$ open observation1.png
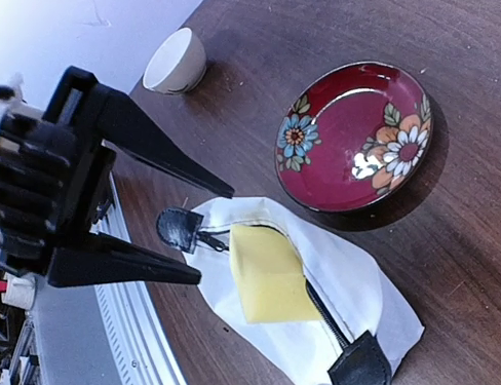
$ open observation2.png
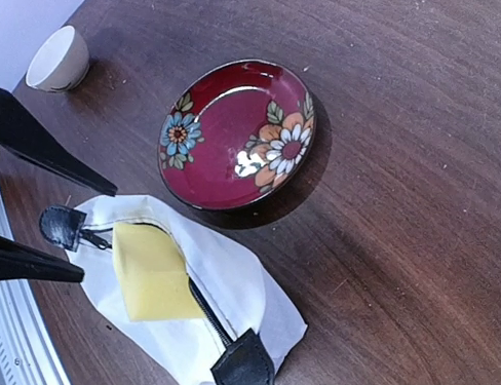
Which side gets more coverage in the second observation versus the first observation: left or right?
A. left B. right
B
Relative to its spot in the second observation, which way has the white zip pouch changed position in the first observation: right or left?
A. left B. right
B
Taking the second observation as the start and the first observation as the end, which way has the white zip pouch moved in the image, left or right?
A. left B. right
B
